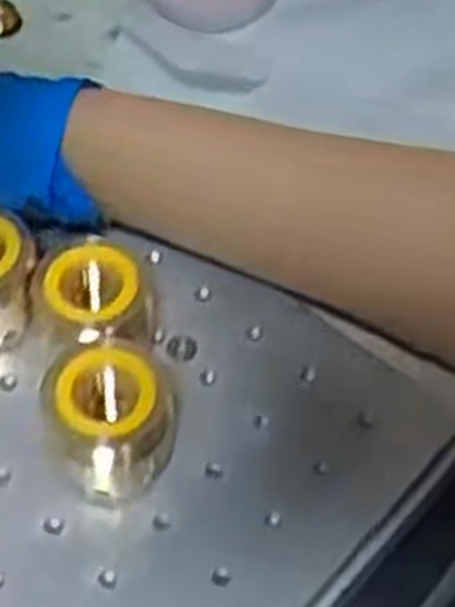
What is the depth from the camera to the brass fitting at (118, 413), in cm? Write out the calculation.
Edges: (111, 340), (111, 505)
Actual size across the view ≈ 5.4 cm
Size in the image = 505 - 340 = 165 px
Focal length ≈ 1160 px
Depth = focal length * actual size / size in the image = 1160 * 5.4 / 165 = 38.0 cm
